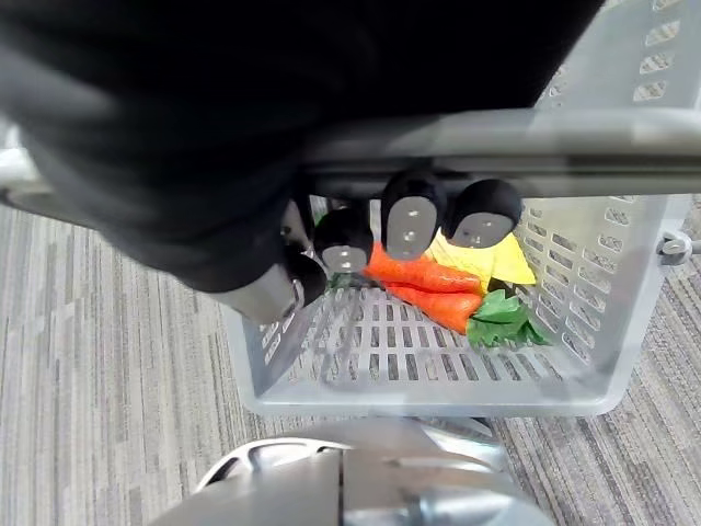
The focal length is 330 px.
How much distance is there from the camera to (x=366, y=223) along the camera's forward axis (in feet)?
0.309

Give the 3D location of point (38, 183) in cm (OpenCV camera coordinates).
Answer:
(-7.3, -2.2, 7.9)

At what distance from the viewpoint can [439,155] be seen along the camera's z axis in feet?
0.254

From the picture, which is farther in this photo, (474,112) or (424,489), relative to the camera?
(424,489)

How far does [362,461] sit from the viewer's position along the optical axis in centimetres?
14.1

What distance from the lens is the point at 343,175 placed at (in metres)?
0.085

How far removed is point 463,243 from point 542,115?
3.4 cm

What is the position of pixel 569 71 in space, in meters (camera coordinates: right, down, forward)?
(0.149, -0.134, 0.216)

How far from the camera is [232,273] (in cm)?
7.3

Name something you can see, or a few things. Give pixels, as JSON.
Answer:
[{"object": "grey basket", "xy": [613, 329]}]

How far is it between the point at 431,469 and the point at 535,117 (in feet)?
0.428

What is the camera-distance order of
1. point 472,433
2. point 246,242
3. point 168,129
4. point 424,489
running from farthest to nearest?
point 472,433, point 424,489, point 246,242, point 168,129

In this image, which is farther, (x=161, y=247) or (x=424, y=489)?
(x=424, y=489)

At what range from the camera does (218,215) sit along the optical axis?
60mm

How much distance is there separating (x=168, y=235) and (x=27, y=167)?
2.00 inches

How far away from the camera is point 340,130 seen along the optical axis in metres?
0.077

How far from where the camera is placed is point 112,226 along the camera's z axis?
6.0 cm

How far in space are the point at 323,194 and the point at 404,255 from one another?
0.028 m
